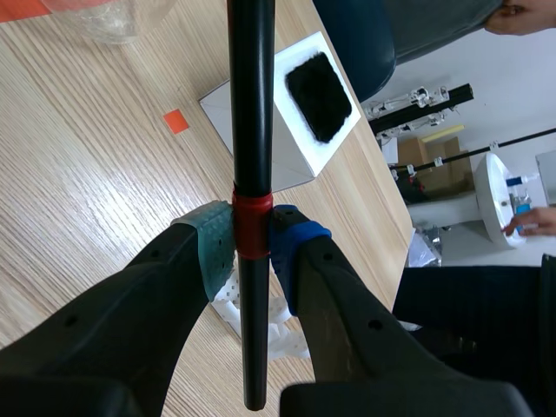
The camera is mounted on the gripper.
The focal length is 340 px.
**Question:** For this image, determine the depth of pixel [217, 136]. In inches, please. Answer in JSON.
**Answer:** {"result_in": 13.4}

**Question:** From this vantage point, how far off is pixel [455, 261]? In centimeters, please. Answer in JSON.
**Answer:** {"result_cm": 240.6}

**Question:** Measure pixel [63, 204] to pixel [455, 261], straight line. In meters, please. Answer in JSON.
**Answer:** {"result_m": 2.608}

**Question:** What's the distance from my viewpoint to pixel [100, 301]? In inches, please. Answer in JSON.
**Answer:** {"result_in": 2.6}

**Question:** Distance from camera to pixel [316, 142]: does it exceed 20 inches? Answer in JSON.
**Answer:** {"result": false}

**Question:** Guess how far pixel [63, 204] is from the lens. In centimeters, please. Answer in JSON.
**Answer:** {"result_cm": 22.4}

